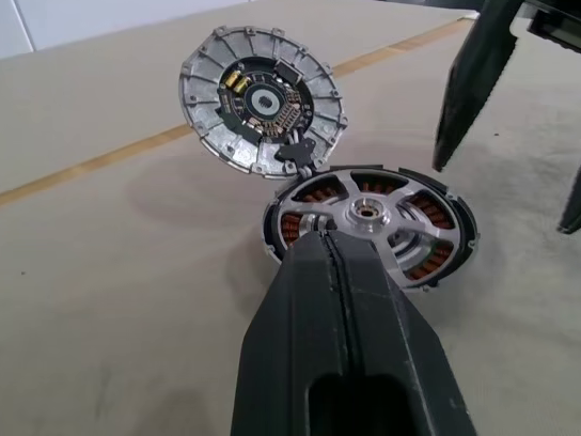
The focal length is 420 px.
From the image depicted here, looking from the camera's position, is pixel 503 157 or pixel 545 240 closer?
pixel 545 240

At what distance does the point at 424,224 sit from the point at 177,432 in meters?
0.119

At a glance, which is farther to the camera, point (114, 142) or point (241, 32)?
point (114, 142)

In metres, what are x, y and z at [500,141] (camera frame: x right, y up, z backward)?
(0.134, 0.049, -0.263)

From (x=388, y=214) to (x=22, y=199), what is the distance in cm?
21.4

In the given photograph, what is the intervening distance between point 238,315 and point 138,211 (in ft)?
0.323

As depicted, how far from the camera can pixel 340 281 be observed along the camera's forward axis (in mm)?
71

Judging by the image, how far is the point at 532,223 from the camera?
0.654ft

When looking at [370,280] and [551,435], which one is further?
[551,435]

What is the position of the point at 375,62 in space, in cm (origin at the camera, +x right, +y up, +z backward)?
(8.3, 15.3, -40.3)

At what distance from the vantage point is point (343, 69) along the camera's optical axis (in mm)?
390

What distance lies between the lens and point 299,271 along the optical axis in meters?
0.074

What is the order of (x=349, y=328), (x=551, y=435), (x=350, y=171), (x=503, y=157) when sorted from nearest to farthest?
1. (x=349, y=328)
2. (x=551, y=435)
3. (x=350, y=171)
4. (x=503, y=157)

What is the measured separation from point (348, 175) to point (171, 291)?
95 mm

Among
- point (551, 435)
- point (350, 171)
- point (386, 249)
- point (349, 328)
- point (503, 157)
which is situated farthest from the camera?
point (503, 157)

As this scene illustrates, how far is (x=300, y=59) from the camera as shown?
8.40 inches

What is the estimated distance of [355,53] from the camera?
0.428 metres

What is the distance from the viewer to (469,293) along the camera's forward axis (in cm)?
16.8

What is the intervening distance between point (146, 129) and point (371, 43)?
0.278 meters

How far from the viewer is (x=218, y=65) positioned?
0.198 metres

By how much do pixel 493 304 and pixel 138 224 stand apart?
0.172 meters

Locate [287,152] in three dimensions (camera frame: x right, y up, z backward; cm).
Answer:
(-0.2, 3.1, -19.8)

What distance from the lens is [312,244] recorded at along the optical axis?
85mm
